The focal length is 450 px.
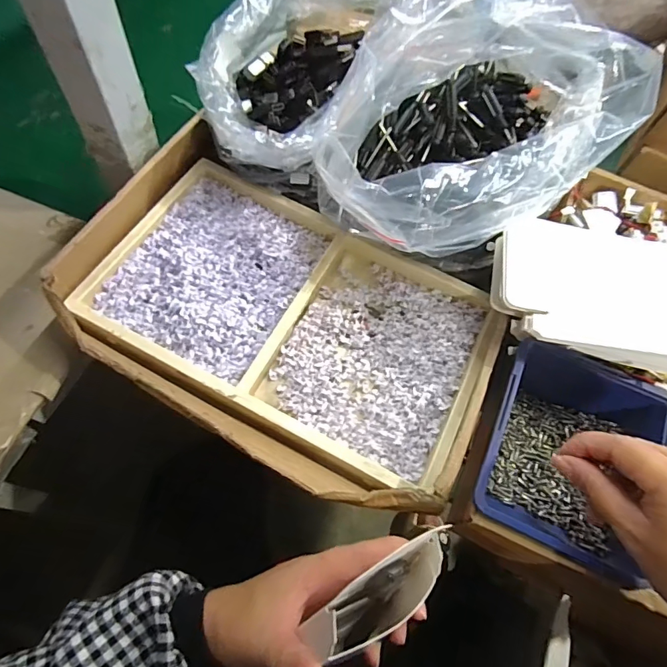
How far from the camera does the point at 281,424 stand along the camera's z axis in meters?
0.346

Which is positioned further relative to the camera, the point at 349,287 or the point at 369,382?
the point at 349,287

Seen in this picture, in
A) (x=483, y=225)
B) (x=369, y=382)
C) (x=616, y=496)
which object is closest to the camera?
(x=616, y=496)

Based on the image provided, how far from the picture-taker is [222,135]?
1.203 ft

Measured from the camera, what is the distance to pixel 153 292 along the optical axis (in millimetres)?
377

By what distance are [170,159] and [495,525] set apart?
1.307ft

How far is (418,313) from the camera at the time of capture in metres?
0.399

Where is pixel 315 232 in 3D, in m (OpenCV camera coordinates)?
(-0.018, -0.098, 0.435)

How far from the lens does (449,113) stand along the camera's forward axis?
0.421 m

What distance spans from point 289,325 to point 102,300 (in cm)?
15.8

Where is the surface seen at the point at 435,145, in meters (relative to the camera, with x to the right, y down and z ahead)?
(0.096, -0.178, 0.424)

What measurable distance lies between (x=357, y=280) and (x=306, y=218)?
7.8cm

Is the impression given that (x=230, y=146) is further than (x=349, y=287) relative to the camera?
No

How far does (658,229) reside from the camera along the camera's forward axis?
1.293ft

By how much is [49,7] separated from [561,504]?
485 millimetres

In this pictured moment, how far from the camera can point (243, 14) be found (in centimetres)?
36.7

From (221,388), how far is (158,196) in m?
0.198

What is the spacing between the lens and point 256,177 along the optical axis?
1.365 feet

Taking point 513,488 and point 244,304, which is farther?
point 244,304

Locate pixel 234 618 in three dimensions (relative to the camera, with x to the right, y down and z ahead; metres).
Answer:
(-0.057, 0.166, 0.261)

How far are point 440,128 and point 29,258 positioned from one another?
400mm

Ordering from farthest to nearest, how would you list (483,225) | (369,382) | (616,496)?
(369,382) → (483,225) → (616,496)

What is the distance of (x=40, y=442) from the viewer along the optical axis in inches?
20.09
